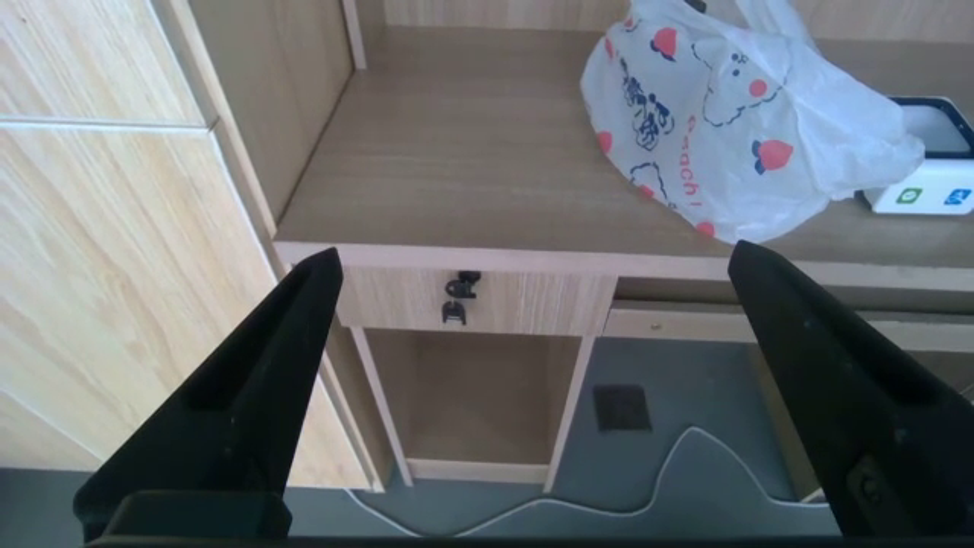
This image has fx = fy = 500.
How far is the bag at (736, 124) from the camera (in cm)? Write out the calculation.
True span ≈ 16.3 cm
Endpoints: (664, 203), (813, 43)
Apparent span = √((813 - 664)² + (203 - 43)²) = 219 px
Depth = focal length · true span / apparent span = 500 · 16.3 / 219 = 37.2 cm
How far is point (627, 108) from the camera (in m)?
0.487
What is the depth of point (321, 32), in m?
0.546
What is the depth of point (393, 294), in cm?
51.8
